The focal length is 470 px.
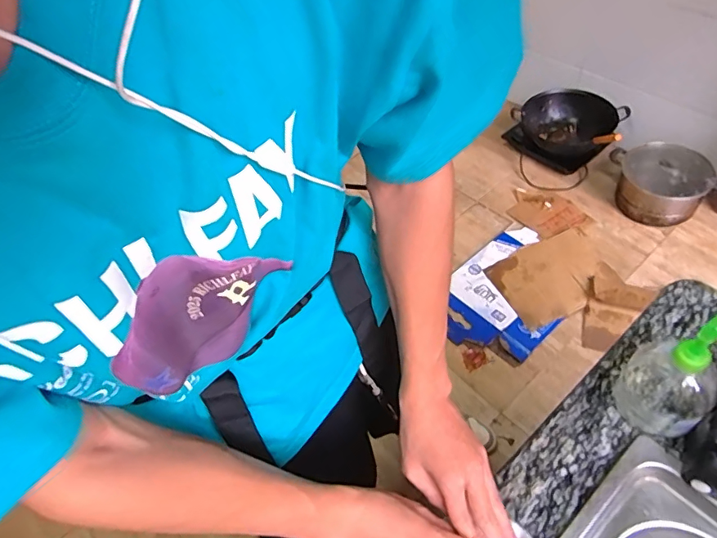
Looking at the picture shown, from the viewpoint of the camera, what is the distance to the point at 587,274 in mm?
1487

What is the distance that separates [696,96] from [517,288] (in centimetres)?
85.5

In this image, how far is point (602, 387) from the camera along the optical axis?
0.559 meters

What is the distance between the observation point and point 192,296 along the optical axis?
0.282 m

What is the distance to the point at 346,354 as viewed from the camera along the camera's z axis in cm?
50.1

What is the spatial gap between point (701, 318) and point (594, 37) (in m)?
1.532

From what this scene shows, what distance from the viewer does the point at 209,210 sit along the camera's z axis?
0.779ft

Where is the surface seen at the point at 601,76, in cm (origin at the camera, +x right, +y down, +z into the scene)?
(90.8, -71.9, 174.4)

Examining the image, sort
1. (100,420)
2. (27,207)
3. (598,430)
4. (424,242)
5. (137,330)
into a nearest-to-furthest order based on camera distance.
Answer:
1. (27,207)
2. (137,330)
3. (100,420)
4. (424,242)
5. (598,430)

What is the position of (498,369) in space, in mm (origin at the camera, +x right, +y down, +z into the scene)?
(410, 292, 1374)

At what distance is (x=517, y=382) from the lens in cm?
134.1

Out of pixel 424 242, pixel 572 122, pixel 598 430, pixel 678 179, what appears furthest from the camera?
pixel 572 122

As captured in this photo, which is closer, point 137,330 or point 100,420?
point 137,330

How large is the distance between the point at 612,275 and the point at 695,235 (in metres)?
0.330

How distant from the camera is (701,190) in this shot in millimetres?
1445

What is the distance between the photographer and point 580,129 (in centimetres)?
174.9

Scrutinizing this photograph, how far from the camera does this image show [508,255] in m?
1.596

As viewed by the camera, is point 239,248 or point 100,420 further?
point 100,420

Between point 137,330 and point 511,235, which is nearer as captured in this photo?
point 137,330

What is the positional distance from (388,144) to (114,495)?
28.5cm

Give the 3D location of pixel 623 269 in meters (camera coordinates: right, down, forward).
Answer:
(0.852, 0.001, 1.499)

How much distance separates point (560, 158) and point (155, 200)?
5.815ft

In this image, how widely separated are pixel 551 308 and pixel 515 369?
0.238 m
